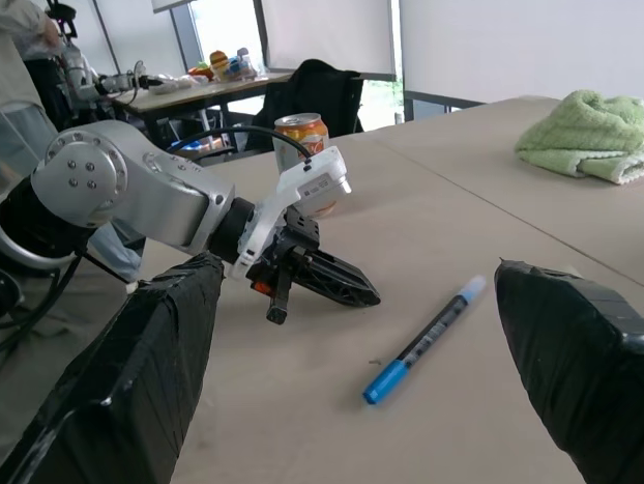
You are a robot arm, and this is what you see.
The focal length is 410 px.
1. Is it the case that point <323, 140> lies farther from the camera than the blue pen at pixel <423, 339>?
yes
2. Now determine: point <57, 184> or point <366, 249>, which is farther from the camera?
point <366, 249>
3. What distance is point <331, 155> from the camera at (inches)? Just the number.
10.1
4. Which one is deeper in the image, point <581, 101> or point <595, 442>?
point <581, 101>
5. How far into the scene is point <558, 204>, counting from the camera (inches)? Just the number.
16.3
